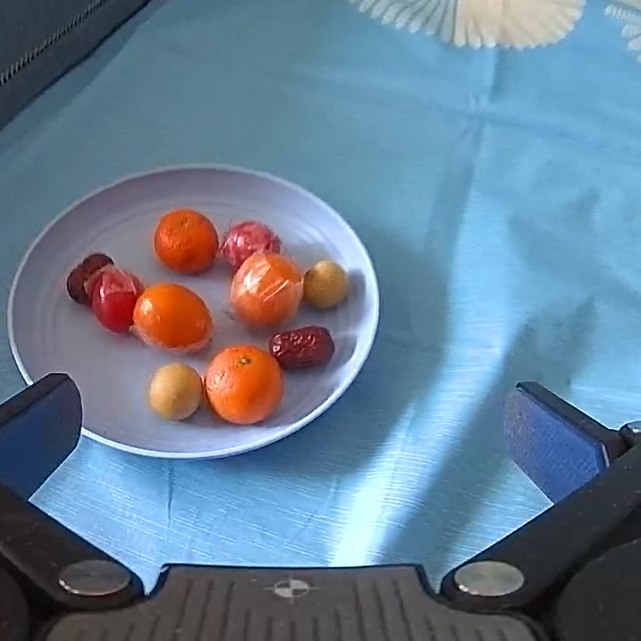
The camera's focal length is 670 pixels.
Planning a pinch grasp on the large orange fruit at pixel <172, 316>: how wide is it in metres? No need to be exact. 0.04
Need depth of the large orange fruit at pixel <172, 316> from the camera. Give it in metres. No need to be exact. 0.33
